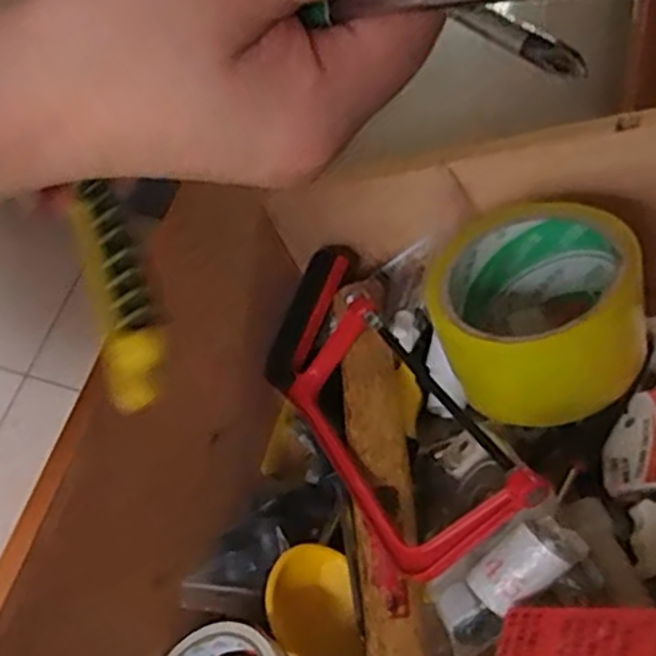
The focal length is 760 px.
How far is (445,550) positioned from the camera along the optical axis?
33.8 cm

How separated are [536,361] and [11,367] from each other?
1.246 ft

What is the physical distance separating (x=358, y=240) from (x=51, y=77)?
0.360 metres

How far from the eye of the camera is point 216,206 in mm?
489

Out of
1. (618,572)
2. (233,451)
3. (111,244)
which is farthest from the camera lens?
(233,451)

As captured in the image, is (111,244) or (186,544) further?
(186,544)

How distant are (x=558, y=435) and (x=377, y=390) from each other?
0.099m

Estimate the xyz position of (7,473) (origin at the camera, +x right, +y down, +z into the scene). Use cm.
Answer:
(-23.3, 10.4, 51.6)

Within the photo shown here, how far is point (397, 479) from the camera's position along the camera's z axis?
0.397 metres

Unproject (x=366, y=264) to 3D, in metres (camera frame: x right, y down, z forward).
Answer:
(0.024, -0.041, 0.538)

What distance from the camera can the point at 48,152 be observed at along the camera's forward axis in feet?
0.606

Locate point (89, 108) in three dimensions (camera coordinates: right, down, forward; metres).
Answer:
(-0.055, -0.050, 0.177)

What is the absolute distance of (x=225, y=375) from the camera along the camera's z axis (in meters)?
0.475

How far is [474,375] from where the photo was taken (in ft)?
1.341

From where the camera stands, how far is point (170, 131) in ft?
0.591

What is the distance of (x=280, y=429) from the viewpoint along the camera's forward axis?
1.717 feet

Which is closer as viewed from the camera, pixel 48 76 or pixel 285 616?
pixel 48 76

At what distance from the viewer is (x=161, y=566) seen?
1.318 ft

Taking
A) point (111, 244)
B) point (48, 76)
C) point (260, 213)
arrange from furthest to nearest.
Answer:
point (260, 213), point (111, 244), point (48, 76)

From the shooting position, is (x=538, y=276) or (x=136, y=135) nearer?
(x=136, y=135)

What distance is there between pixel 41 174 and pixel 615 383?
11.94 inches

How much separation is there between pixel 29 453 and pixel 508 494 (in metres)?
0.359

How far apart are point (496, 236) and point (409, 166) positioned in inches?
3.36
